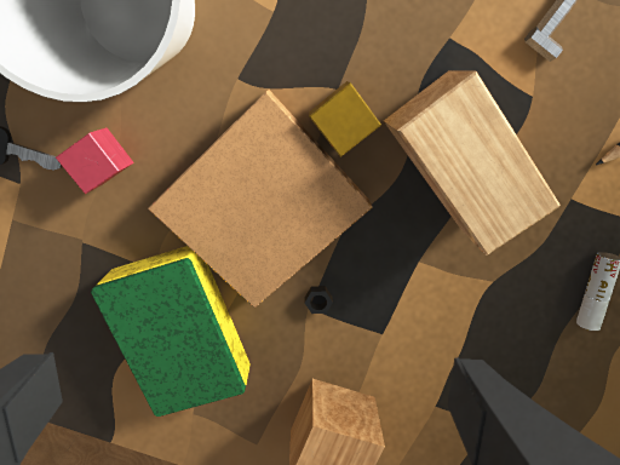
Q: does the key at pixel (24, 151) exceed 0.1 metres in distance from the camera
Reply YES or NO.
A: YES.
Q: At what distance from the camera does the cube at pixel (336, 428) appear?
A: 0.298 metres.
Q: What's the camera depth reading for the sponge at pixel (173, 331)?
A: Its depth is about 0.290 metres.
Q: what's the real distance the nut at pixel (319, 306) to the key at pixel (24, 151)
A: I get 0.203 metres.
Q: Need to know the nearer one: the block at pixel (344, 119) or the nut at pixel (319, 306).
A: The block is closer.
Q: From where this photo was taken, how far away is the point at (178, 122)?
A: 0.280 metres from the camera.
